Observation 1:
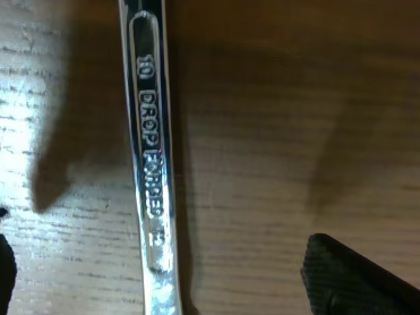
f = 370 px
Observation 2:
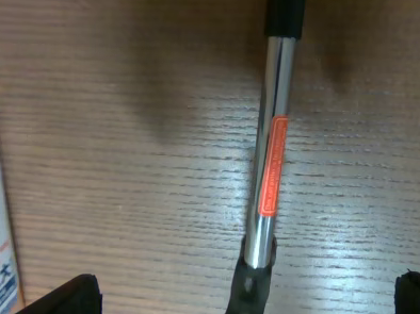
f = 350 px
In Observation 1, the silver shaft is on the left.
